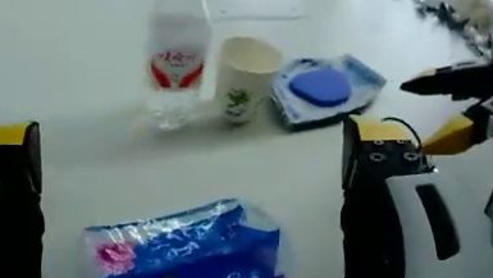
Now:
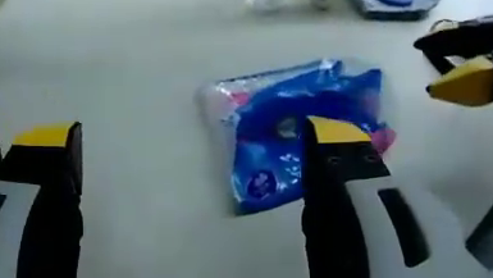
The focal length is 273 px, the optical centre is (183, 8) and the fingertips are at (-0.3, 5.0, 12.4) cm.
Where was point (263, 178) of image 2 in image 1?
out of view
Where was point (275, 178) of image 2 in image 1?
out of view
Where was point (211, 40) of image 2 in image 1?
[103, 172]
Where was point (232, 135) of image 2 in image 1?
out of view
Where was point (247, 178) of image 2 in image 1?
out of view
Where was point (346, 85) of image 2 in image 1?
[239, 245]
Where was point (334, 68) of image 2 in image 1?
[233, 213]
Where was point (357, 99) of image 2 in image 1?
[251, 256]
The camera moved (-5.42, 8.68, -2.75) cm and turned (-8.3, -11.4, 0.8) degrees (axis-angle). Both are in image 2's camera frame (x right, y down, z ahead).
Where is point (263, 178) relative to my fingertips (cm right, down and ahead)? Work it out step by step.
Same point in image 1: out of view, so can't triangulate
Depth ≈ 13.7 cm
Right of the camera ≈ 4.8 cm
Down from the camera ≈ 10.3 cm
From the fingertips = (right, down, depth) - fingertips = (4.8, 10.3, 13.7) - (-0.3, 5.0, 12.4) = (5.1, 5.3, 1.3) cm
Would closing now pinch that exact spot? no
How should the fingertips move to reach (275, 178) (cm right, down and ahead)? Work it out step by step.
Same point in image 1: out of view, so can't triangulate
Depth ≈ 13.7 cm
Right of the camera ≈ 5.7 cm
Down from the camera ≈ 10.5 cm
From the fingertips = (right, down, depth) - fingertips = (5.7, 10.5, 13.7) - (-0.3, 5.0, 12.4) = (6.0, 5.5, 1.3) cm
Would closing now pinch that exact spot? no
